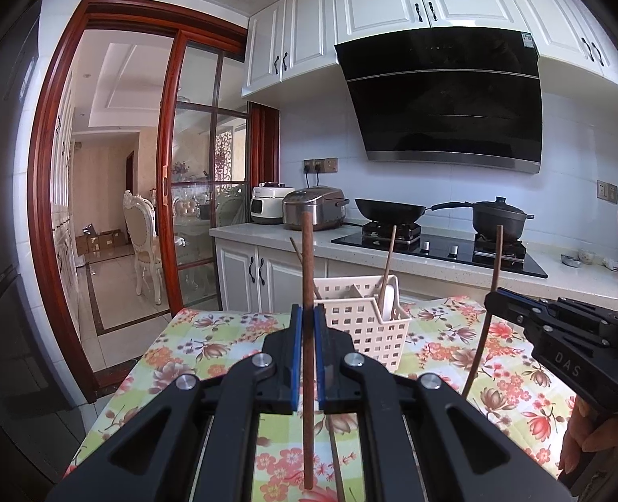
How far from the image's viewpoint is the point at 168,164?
114.7cm

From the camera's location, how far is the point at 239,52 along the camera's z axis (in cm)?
129.9

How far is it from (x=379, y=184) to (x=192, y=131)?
116.5cm

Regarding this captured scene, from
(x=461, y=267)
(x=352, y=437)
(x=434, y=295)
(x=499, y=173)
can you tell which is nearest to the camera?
(x=352, y=437)

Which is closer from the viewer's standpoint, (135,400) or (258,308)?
(135,400)

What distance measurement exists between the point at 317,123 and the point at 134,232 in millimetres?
1968

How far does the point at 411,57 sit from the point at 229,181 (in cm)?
133.6

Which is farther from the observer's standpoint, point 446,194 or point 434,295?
point 446,194

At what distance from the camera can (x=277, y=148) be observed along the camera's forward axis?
1.682m

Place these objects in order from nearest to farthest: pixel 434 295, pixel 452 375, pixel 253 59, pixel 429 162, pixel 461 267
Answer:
pixel 452 375 < pixel 461 267 < pixel 434 295 < pixel 429 162 < pixel 253 59

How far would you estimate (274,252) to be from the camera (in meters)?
1.062

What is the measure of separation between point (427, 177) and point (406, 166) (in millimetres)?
127

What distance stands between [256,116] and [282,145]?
11.71 inches

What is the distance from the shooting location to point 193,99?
1210 millimetres

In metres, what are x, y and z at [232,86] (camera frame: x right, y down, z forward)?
(-0.534, -1.152, 1.396)

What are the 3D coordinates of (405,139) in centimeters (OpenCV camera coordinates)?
(45.9, -52.7, 102.2)

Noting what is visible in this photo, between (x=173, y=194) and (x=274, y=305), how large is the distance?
0.868 meters

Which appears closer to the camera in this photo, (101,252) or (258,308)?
(258,308)

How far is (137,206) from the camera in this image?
5.968 feet

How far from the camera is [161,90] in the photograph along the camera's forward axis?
2.914m

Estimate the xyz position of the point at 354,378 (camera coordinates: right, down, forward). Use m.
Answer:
(0.014, 0.040, 0.069)

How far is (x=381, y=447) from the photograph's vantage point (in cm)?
4.1

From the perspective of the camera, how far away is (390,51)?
2.472 ft
